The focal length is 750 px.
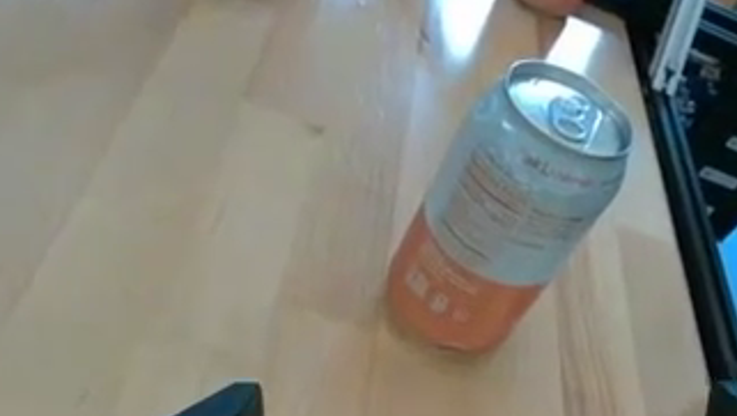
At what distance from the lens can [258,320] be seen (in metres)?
0.32

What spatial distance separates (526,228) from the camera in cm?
27.5

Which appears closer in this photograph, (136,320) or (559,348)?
(136,320)

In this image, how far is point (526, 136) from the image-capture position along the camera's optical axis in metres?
0.26

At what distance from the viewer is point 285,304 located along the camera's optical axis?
32.6 cm

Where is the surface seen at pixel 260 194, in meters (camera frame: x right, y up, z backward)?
(-0.052, 0.006, -0.368)

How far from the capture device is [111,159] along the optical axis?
0.35 metres

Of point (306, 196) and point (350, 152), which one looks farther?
point (350, 152)

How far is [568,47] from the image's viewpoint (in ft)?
1.96

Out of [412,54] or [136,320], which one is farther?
[412,54]

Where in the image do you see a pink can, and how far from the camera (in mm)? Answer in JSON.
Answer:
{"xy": [506, 208], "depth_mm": 273}

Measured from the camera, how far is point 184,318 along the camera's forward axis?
0.30m

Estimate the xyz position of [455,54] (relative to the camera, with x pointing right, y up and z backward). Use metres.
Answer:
(0.061, 0.106, -0.529)

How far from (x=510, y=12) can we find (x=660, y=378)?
0.34 m

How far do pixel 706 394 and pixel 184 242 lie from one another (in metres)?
0.27

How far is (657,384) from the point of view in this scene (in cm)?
36.7

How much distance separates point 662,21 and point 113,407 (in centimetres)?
57.1

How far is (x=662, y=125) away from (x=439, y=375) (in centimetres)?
33.5
